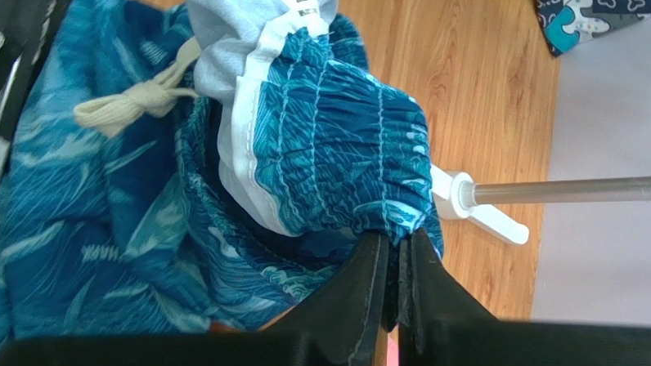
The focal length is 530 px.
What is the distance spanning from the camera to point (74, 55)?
0.335 meters

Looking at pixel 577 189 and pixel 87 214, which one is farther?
pixel 577 189

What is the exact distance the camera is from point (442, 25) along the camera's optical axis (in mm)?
627

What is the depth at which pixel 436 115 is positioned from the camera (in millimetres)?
622

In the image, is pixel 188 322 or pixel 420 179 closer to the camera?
pixel 420 179

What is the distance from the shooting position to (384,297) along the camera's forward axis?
0.100 m

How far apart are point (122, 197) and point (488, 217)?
1.585ft

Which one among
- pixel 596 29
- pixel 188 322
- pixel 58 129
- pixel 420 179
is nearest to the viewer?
pixel 420 179

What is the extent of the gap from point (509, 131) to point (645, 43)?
28.2cm

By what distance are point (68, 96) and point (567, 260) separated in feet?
2.393

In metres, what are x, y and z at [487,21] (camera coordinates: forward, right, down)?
(0.706, 0.225, -0.224)

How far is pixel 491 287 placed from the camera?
28.61 inches

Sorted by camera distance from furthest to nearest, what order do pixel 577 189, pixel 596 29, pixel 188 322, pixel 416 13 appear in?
pixel 596 29 > pixel 416 13 > pixel 577 189 > pixel 188 322

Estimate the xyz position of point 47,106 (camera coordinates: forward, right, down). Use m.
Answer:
(0.327, -0.161, -0.045)

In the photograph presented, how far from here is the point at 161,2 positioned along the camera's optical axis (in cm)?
39.0

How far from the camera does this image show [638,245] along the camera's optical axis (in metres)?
0.724

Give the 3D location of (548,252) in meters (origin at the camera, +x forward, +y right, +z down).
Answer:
(0.822, 0.363, 0.113)

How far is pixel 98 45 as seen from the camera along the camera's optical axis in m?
0.340

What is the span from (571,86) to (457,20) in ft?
1.086

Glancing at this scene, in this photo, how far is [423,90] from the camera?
0.606 metres

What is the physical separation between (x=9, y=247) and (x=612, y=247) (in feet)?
2.467

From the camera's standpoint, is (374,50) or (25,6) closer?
(25,6)

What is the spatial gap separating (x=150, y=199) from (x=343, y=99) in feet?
0.735
